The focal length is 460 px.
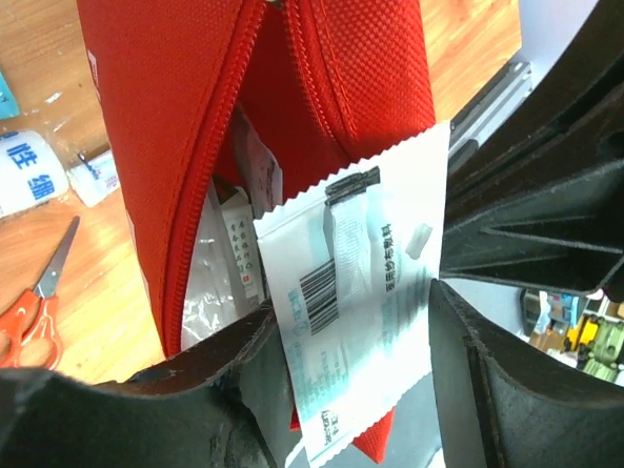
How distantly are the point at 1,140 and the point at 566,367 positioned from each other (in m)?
0.243

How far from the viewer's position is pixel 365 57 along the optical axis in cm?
9.9

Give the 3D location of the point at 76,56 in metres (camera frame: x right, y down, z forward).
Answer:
(-0.122, -0.093, 0.253)

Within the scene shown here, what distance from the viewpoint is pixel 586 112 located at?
0.409ft

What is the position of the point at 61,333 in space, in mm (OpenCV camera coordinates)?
(-141, 57, 277)

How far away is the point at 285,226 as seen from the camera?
0.320 feet

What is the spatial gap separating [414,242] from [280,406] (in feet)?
0.173

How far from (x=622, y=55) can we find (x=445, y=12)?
16.54 inches

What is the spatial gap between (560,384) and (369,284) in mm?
61

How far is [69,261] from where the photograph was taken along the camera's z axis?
27.3 cm

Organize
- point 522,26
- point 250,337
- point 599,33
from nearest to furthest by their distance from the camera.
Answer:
point 250,337 → point 599,33 → point 522,26

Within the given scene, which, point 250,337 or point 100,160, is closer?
point 250,337

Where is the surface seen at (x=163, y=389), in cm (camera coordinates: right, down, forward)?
(-2.0, 2.1, 6.5)

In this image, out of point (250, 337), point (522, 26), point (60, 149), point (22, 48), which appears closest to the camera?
point (250, 337)

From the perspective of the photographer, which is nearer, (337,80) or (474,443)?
(474,443)

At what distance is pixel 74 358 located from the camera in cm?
28.5

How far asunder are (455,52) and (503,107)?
17.1 cm

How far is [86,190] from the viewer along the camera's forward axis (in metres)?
0.267

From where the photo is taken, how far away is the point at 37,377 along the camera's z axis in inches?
1.44

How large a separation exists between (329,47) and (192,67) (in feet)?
0.118

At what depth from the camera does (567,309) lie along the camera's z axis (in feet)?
11.843

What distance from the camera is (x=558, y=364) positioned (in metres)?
0.076

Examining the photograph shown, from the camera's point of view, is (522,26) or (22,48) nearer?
(22,48)
